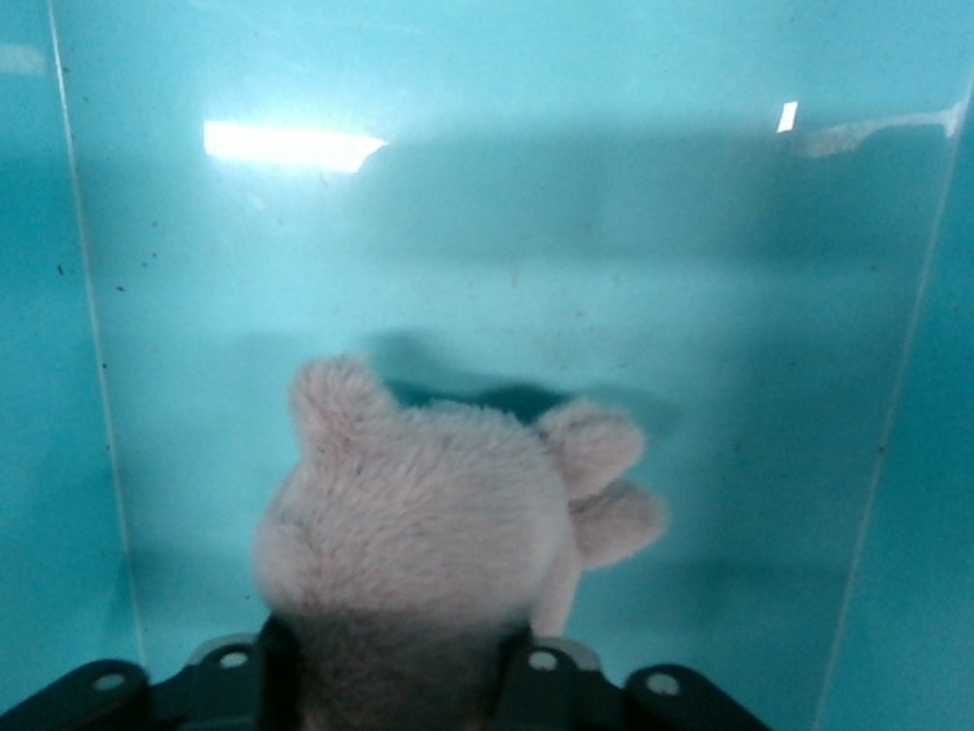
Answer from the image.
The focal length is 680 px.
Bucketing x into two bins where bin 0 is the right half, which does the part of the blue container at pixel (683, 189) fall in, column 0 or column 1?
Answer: Column 0.
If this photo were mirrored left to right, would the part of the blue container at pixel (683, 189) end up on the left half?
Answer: Yes.
